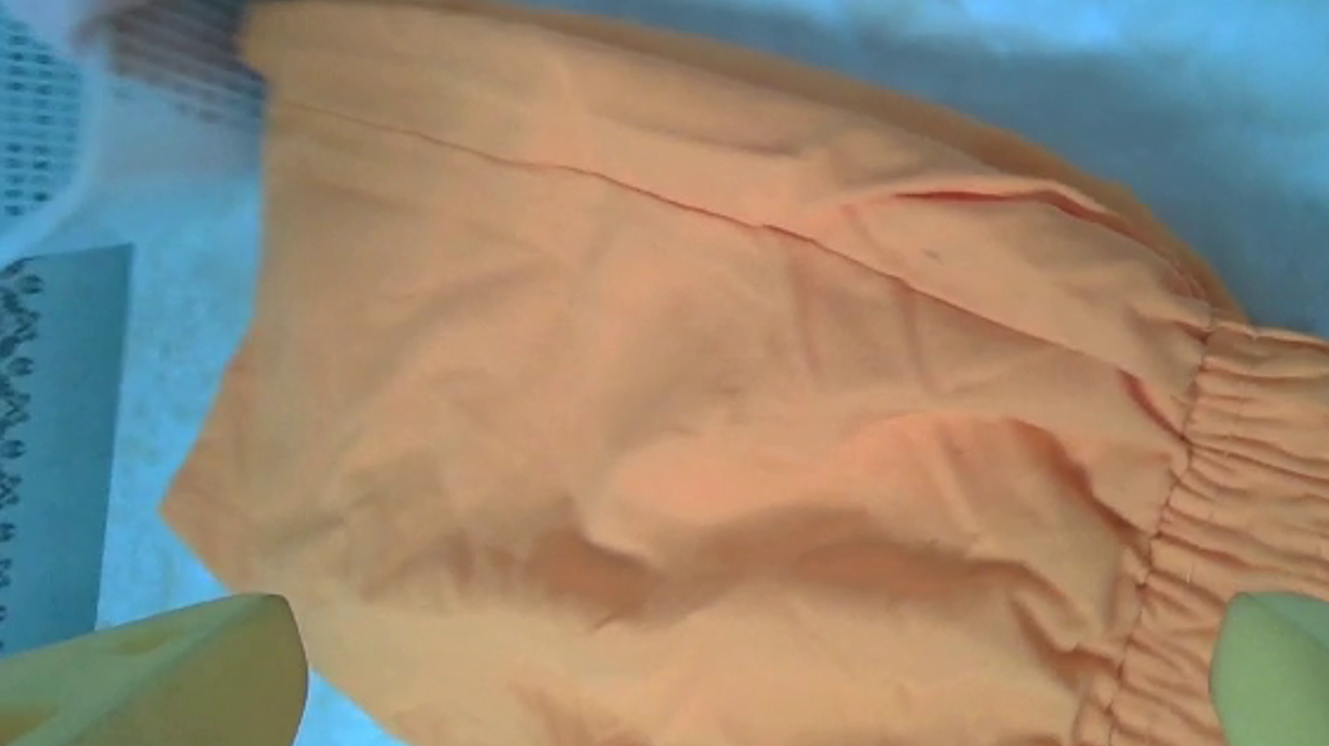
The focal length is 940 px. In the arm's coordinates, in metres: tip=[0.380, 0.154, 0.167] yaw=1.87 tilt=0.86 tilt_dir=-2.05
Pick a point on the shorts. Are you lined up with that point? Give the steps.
Shorts: pixel (709, 425)
Going straight down, the gripper lands at: (1136, 515)
Offset right in the picture ≈ -0.117 m
Offset up in the picture ≈ 0.016 m
Picture right, in the arm's axes = (cos(yaw), sin(yaw)) = (cos(1.87), sin(1.87)) = (-0.295, 0.956)
Picture up, in the arm's axes = (-sin(yaw), cos(yaw)) = (-0.956, -0.295)
Move = offset right · picture right + offset up · picture up = -0.117 · (-0.295, 0.956) + 0.016 · (-0.956, -0.295) = (0.019, -0.117) m
Goal = tip + move = (0.380, 0.154) + (0.019, -0.117) = (0.399, 0.037) m
Length of the move = √(0.019² + (-0.117)²) = 0.119 m
Lined up (within 0.02 m)? 0.119 ≥ 0.02, so no
